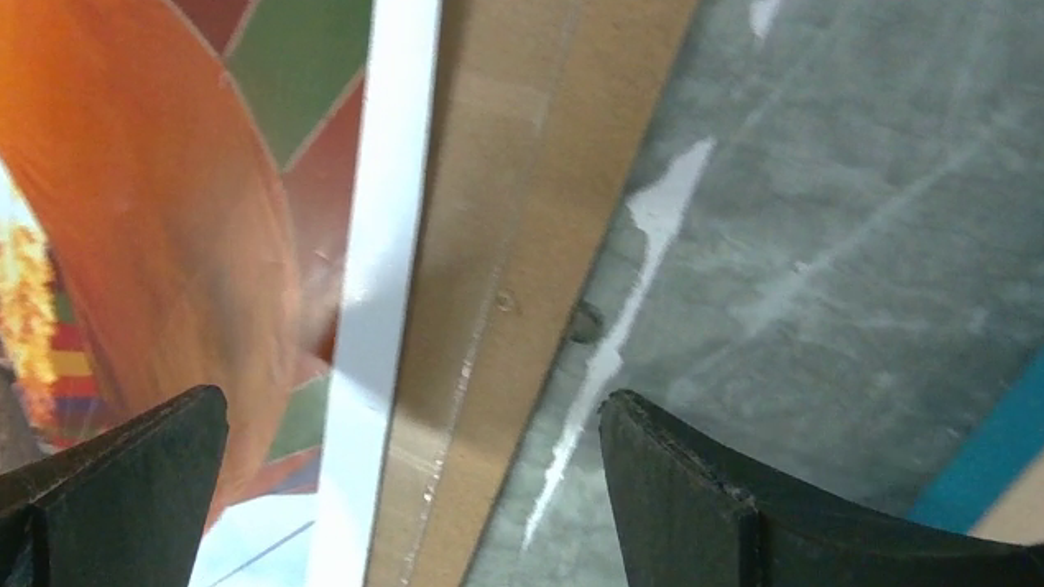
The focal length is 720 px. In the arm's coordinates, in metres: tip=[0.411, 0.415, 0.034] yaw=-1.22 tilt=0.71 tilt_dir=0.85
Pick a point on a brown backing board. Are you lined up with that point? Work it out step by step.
Brown backing board: at (569, 0)
Going straight down, the gripper lands at: (436, 384)
Offset right in the picture ≈ 0.027 m
Offset up in the picture ≈ 0.079 m
Picture right, in the arm's axes = (cos(yaw), sin(yaw)) = (cos(-1.22), sin(-1.22)) = (0.344, -0.939)
Picture up, in the arm's axes = (-sin(yaw), cos(yaw)) = (0.939, 0.344)
Move = offset right × picture right + offset up × picture up = 0.027 × (0.344, -0.939) + 0.079 × (0.939, 0.344) = (0.083, 0.002) m
New position = tip + move = (0.411, 0.415) + (0.083, 0.002) = (0.494, 0.417) m
Length of the move = √(0.083² + 0.002²) = 0.083 m
Lined up (within 0.02 m)? 0.083 ≥ 0.02, so no
